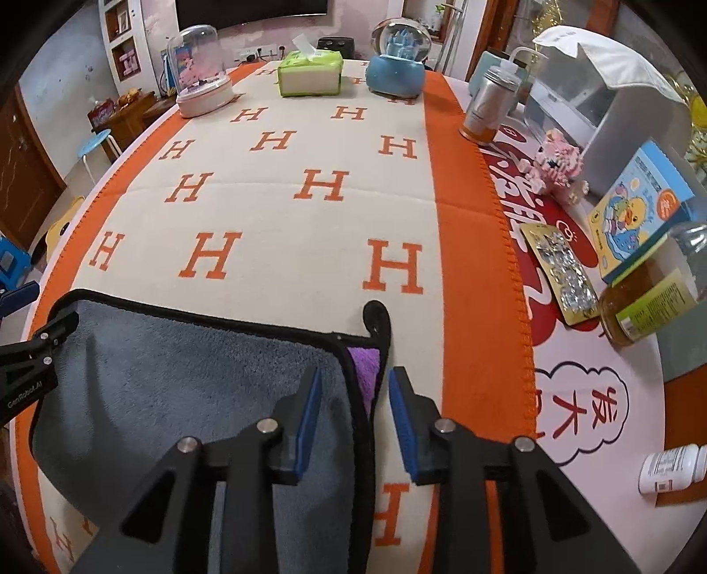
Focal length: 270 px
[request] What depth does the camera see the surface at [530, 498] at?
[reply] 4.4 centimeters
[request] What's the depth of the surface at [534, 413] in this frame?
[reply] 15.6 centimeters
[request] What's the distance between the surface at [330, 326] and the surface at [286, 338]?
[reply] 3.3 centimeters
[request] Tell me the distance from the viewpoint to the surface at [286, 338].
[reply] 15.5 centimeters
